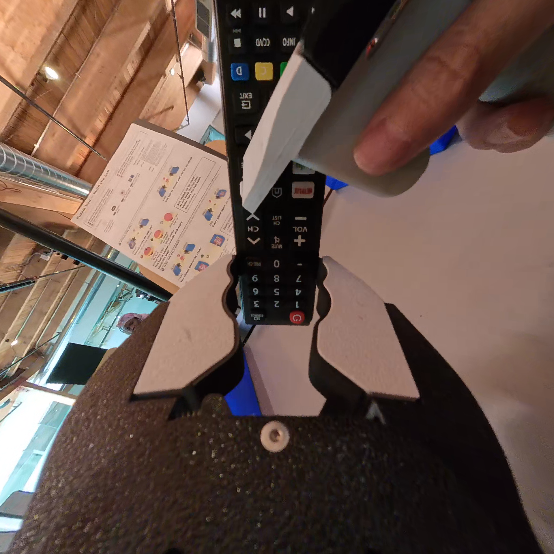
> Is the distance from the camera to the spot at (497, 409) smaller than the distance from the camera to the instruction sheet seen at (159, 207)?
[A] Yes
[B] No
A
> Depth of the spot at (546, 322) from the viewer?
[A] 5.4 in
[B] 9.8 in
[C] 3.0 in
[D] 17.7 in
A
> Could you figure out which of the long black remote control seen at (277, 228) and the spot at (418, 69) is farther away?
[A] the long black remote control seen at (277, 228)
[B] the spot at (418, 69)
A
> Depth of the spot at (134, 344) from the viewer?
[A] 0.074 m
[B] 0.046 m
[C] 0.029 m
A
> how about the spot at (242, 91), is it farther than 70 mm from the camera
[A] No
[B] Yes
B
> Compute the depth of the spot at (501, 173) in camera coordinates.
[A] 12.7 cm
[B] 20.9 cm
B
